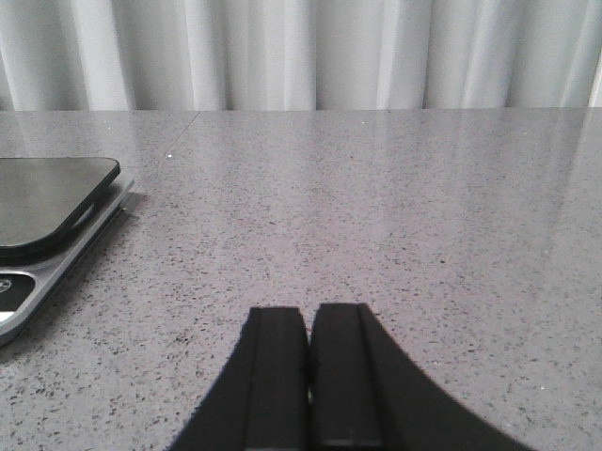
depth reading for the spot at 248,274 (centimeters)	29.2
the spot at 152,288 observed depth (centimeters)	27.9
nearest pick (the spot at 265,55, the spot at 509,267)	spot at 509,267
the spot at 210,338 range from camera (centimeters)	23.9
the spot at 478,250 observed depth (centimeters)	31.8
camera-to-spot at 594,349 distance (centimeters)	23.1
